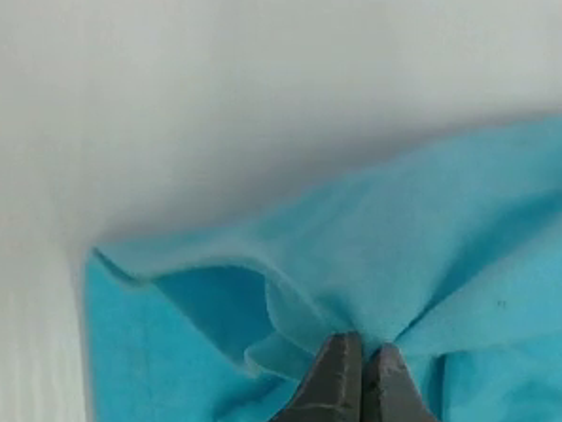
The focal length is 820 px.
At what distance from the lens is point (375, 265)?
0.818 feet

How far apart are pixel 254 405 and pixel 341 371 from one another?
0.15 meters

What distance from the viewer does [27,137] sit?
255 mm

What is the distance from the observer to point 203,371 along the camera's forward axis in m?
0.27

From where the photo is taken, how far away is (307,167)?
11.50 inches

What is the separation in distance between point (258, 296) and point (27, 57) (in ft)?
0.34

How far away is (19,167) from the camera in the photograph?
25.3cm

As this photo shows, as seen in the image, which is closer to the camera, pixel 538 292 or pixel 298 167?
pixel 538 292

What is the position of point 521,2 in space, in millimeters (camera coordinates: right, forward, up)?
(102, 340, 87)

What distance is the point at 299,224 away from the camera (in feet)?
0.86

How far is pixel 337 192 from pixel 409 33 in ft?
0.27

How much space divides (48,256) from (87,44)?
68 mm

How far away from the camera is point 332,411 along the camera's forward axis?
105 mm

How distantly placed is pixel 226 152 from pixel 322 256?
5.4 cm

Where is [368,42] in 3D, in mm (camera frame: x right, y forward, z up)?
(33, 307, 62)

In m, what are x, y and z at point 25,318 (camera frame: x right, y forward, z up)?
(-0.075, 0.249, -0.032)

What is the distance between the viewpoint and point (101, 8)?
26.9 cm

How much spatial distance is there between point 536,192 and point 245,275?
106mm

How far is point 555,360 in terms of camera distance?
298 mm
